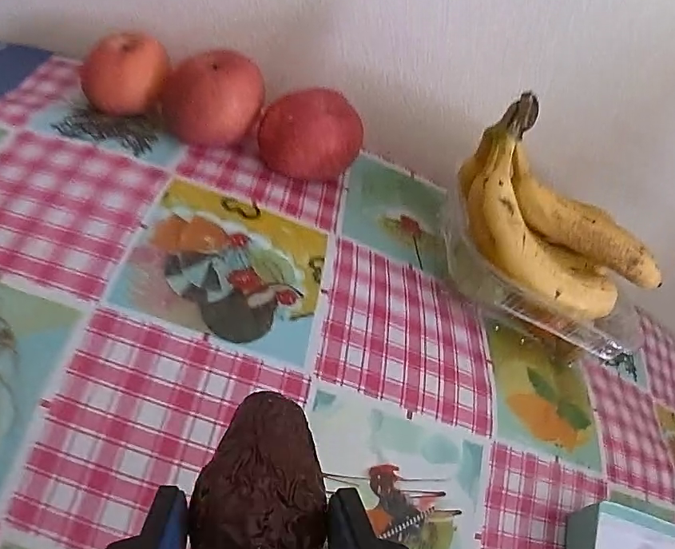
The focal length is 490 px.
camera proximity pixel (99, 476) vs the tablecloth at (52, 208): pixel (99, 476)
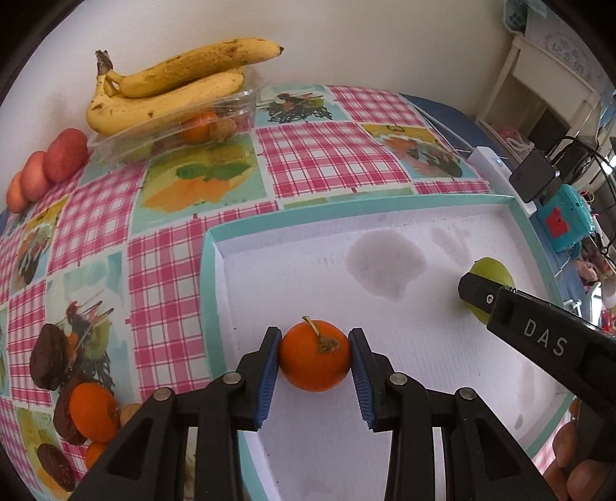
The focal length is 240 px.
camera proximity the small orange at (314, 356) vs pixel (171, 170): small orange at (314, 356)
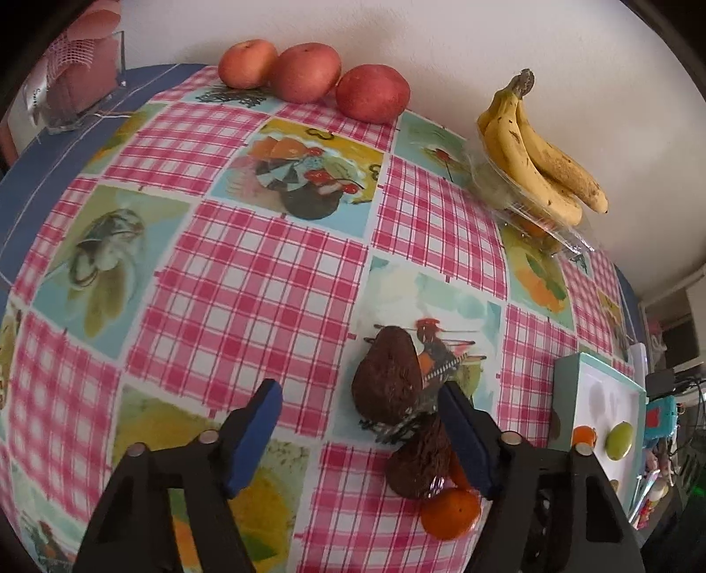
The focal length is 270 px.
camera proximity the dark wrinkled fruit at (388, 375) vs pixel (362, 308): dark wrinkled fruit at (388, 375)
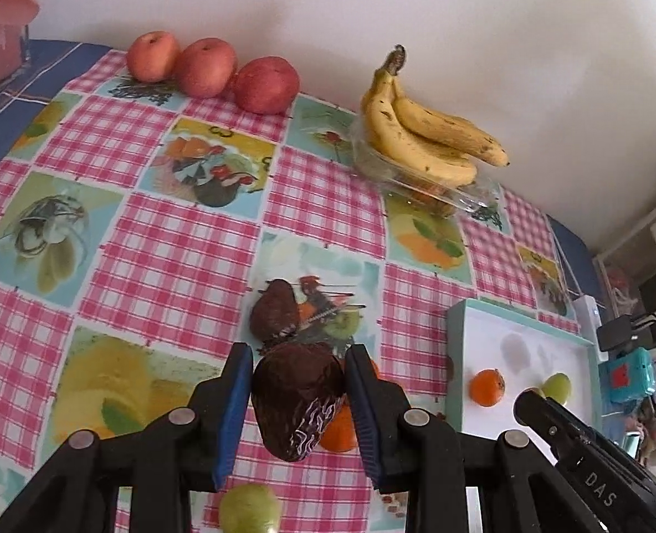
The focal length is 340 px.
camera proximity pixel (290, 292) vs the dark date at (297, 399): dark date at (297, 399)
